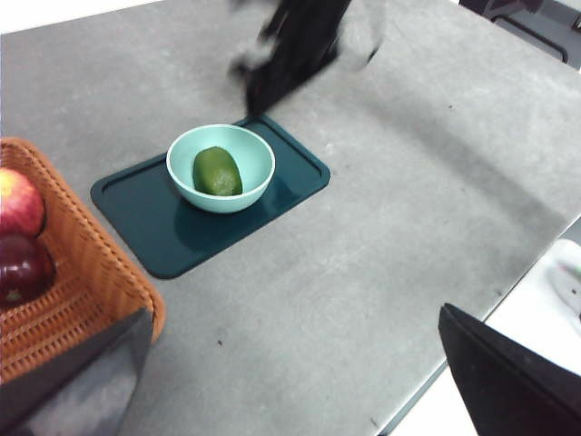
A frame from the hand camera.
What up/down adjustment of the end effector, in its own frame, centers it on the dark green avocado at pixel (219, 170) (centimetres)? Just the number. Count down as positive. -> 4
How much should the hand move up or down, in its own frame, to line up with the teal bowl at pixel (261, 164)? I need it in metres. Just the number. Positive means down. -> 0.04
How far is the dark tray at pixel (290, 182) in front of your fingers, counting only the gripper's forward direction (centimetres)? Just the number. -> 42
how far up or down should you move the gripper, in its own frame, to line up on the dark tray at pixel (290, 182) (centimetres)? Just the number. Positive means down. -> 7
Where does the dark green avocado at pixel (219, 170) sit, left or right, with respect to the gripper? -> left
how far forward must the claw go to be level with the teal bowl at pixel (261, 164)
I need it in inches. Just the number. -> 15
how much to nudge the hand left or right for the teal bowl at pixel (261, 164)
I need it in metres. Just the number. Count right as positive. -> -0.04
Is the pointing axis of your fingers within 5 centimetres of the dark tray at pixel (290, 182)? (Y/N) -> N
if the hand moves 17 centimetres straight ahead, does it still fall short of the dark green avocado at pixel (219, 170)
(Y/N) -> Y
